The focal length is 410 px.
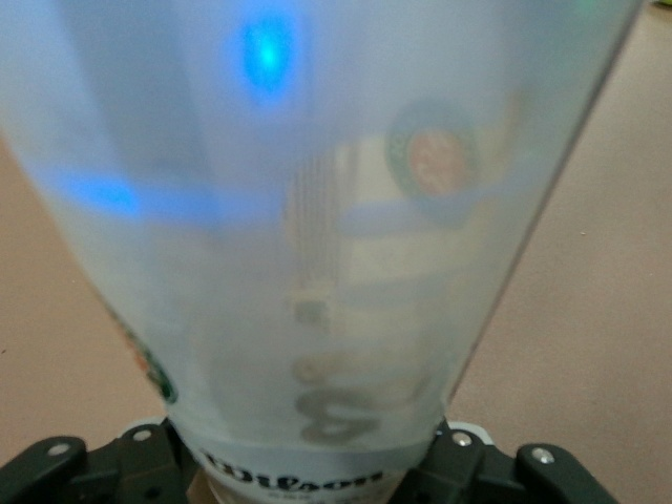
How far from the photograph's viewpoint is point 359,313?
6.2 centimetres

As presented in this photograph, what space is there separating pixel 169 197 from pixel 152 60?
0.024 metres

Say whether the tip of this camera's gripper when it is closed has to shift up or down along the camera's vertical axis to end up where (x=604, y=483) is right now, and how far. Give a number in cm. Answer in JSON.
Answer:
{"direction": "down", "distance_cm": 2.4}

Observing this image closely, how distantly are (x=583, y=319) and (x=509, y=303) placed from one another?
0.036m

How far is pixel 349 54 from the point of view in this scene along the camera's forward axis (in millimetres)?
79

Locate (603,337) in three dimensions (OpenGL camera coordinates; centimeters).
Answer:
(12.9, -4.0, -19.7)

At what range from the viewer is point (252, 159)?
0.072 metres

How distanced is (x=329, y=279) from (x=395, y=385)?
0.020m

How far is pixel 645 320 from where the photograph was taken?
20.4 centimetres

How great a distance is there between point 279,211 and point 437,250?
5.1 centimetres

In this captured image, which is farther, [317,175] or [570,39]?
[570,39]

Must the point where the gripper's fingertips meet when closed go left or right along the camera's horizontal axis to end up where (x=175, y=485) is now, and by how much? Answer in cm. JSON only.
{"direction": "left", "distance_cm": 2.4}

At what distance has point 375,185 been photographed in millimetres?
82

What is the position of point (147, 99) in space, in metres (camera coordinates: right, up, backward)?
(-0.033, 0.027, -0.071)

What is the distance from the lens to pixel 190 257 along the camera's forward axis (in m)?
0.062

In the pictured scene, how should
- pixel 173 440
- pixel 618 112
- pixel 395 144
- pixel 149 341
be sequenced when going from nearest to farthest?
pixel 149 341 < pixel 395 144 < pixel 173 440 < pixel 618 112

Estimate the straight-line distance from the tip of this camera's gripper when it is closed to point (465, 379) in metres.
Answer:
0.069

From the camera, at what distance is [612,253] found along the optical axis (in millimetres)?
235

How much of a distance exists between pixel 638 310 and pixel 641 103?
0.249 meters

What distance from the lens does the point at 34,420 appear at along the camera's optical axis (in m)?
0.164

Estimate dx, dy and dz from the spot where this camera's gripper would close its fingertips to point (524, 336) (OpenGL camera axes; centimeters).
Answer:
(10.0, 2.3, -3.2)

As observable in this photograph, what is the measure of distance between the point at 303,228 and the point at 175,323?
2.5cm

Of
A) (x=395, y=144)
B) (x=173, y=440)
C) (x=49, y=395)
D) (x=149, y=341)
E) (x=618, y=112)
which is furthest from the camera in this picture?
(x=618, y=112)

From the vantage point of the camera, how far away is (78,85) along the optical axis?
0.237 ft

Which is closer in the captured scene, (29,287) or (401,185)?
(401,185)

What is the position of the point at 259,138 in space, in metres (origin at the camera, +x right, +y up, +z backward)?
(-0.014, 0.021, -0.074)

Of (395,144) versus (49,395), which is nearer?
(395,144)
